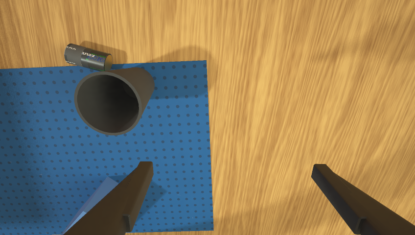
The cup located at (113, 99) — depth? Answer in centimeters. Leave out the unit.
27.7

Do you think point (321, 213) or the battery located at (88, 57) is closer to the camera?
battery located at (88, 57)

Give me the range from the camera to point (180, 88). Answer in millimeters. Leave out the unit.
310

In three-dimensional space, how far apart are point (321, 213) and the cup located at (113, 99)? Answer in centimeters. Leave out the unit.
40.3

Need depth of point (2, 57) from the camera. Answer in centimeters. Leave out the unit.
29.7

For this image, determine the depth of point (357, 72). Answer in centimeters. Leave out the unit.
30.2

